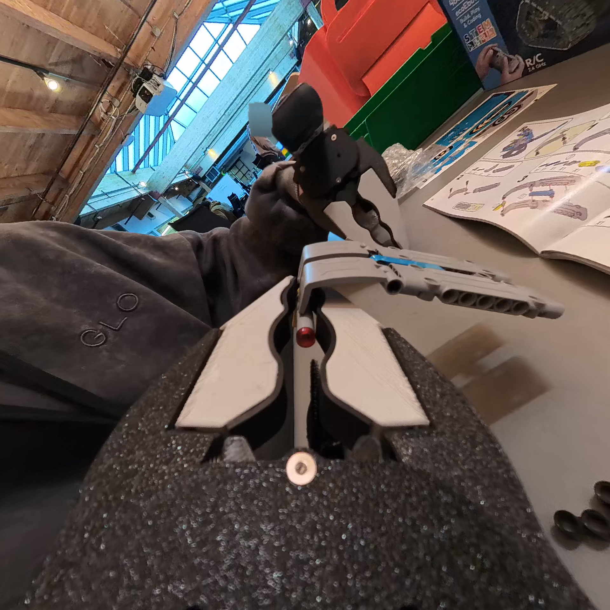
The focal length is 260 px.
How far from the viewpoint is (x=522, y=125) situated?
0.28 m

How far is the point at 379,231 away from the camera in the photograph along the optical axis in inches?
12.04

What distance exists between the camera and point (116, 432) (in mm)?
63

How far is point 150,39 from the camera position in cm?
379.1

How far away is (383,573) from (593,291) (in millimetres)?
185

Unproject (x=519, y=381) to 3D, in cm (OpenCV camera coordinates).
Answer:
(11.6, 4.1, 13.8)

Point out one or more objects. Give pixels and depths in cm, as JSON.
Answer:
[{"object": "plastic bag", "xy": [403, 161], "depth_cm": 37.0}, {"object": "toy box", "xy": [511, 33], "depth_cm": 33.0}]

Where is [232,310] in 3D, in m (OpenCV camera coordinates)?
(-0.117, 0.009, 0.411)

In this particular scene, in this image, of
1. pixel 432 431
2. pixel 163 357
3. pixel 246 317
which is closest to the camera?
pixel 432 431

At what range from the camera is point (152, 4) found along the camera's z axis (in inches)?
129.99

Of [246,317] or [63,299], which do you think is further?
[63,299]

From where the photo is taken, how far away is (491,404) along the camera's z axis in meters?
0.14

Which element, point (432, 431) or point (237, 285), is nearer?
point (432, 431)

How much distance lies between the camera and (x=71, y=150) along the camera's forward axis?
4.12 m

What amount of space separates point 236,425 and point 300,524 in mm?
27

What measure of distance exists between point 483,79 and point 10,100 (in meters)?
5.13

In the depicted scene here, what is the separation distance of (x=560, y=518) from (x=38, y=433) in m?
0.33

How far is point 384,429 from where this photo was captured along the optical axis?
0.205ft
